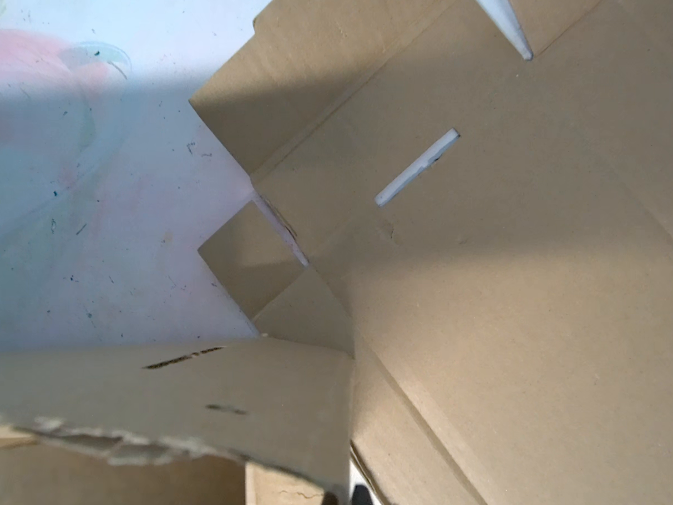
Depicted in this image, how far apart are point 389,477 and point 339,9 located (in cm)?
23.5

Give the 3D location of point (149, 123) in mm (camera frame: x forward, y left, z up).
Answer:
(255, 121, 77)

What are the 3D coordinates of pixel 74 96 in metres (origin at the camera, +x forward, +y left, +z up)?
(0.267, 0.177, 0.097)

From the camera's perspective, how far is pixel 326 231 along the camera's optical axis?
0.222m

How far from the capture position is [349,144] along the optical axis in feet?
0.734

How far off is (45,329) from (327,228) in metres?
0.203

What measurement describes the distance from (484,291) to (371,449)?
104 mm

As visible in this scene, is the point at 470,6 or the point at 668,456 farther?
the point at 470,6

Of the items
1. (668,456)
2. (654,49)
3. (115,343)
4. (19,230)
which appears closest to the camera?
(668,456)

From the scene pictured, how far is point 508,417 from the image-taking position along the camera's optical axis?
19.4cm

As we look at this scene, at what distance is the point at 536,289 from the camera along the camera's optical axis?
199 millimetres

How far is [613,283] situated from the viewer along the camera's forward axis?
0.193 metres

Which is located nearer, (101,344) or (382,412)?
(382,412)

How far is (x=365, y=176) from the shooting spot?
22.1cm

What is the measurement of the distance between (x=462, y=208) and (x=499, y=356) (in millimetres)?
78

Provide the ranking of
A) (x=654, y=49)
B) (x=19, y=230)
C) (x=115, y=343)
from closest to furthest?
1. (x=654, y=49)
2. (x=115, y=343)
3. (x=19, y=230)

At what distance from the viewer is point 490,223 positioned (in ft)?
0.680

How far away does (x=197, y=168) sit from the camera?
24.5cm

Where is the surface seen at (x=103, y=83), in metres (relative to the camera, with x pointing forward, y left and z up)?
(0.264, 0.155, 0.104)

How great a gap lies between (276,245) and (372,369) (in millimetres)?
88

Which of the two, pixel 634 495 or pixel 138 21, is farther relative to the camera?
pixel 138 21

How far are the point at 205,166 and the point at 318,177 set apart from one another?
7.5 centimetres

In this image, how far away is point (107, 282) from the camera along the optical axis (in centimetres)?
24.8
